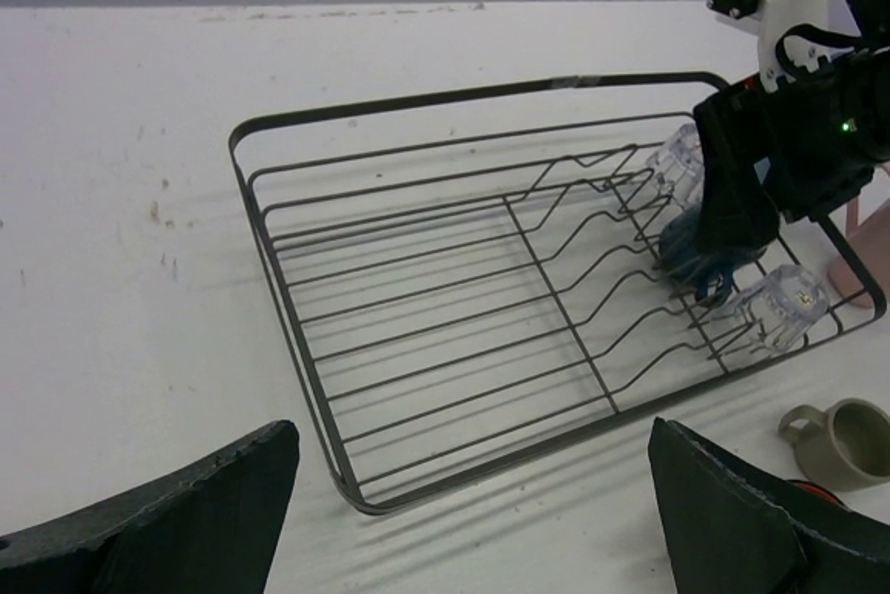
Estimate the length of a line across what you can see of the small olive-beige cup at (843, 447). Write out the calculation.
Physical size ~ 6.4 cm
Edge pixels: (837, 405), (850, 489)
Apparent size = sqrt((850 - 837)**2 + (489 - 405)**2) = 85 px
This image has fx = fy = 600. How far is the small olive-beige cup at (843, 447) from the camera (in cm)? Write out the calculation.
Depth = focal length * physical size / apparent size = 600 * 6.4 / 85 = 45.2 cm
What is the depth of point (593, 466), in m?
0.439
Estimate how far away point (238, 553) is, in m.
0.116
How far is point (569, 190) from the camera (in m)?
0.555
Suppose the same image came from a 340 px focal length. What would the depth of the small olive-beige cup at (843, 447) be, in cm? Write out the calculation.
Depth = focal length * physical size / apparent size = 340 * 6.4 / 85 = 25.6 cm
